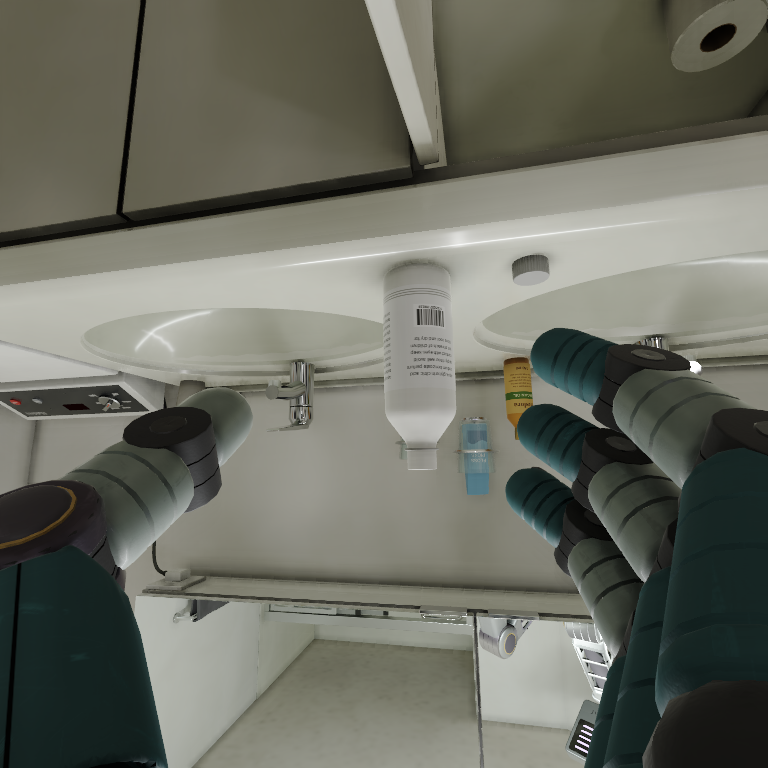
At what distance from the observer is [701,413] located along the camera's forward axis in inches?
4.48

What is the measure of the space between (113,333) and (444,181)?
0.66 metres

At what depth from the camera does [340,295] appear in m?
0.49

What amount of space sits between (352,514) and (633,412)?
0.85 meters

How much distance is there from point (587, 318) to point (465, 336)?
234mm

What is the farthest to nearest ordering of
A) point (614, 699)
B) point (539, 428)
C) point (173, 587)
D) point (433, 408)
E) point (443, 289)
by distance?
point (173, 587)
point (443, 289)
point (433, 408)
point (539, 428)
point (614, 699)

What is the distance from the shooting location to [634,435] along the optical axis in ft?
0.44

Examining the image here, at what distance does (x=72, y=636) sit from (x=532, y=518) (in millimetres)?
174

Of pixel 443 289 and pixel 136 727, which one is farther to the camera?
pixel 443 289

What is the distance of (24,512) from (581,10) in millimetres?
925

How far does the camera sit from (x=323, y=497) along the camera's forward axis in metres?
0.94

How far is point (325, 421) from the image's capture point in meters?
0.97

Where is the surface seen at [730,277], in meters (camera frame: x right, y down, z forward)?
(0.532, -0.163, 0.652)

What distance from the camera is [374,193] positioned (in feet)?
1.29

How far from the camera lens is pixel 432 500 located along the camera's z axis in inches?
35.06

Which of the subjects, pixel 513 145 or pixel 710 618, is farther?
pixel 513 145

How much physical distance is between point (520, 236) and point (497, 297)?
134mm

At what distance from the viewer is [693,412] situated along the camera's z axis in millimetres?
116

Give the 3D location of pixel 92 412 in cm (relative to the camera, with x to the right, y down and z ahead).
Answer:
(-70.2, 6.9, 102.3)

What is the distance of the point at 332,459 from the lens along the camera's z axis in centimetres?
95.3

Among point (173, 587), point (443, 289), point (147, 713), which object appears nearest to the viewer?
point (147, 713)

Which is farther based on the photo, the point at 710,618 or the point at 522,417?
the point at 522,417

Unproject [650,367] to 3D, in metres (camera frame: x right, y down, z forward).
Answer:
(0.087, -0.005, 0.139)
